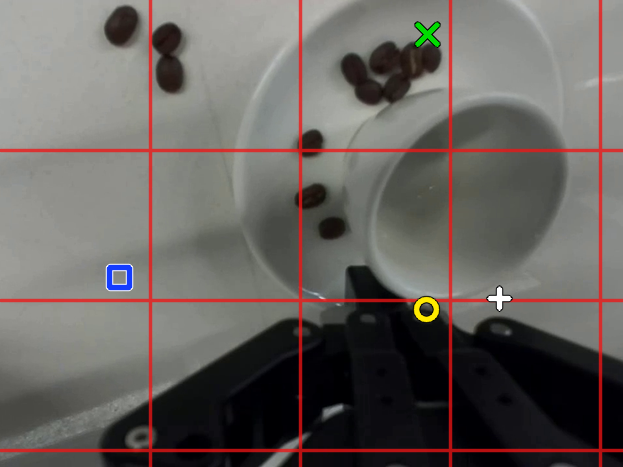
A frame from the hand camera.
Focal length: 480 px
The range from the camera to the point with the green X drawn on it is 16.5 centimetres.
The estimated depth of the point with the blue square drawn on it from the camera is 17.4 centimetres.
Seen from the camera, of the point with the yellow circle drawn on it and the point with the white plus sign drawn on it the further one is the point with the white plus sign drawn on it.
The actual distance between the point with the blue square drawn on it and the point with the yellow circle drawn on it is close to 11.2 centimetres.
